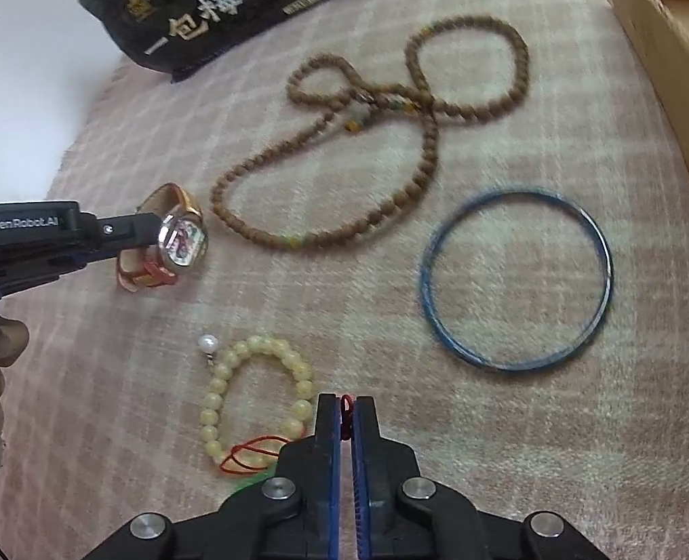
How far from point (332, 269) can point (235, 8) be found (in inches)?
10.97

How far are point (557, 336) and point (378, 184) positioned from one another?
101mm

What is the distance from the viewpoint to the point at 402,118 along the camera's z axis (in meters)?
0.195

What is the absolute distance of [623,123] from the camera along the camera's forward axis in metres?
0.136

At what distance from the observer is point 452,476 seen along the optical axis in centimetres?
12.0

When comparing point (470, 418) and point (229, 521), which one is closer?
point (229, 521)

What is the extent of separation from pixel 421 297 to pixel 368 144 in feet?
0.288

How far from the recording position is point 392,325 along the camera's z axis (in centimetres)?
15.2

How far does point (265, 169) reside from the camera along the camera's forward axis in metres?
0.226

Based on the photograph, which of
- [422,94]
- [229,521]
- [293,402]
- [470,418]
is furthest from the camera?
[422,94]

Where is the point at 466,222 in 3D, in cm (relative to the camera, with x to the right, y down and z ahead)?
(4.7, -2.2, 15.4)

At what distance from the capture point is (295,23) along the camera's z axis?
11.76 inches

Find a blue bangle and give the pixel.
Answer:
[517, 280]

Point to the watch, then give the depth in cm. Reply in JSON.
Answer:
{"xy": [182, 236], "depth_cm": 21.6}

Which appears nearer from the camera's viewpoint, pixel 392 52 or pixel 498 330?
pixel 498 330

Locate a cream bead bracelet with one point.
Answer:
[260, 402]

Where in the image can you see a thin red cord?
(346, 403)

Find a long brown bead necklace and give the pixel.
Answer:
(402, 144)

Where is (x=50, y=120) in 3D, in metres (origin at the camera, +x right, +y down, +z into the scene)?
(-0.401, -0.224, 0.438)

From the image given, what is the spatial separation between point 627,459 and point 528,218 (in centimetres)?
9.1

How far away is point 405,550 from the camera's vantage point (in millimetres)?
63

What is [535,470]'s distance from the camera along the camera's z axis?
109mm
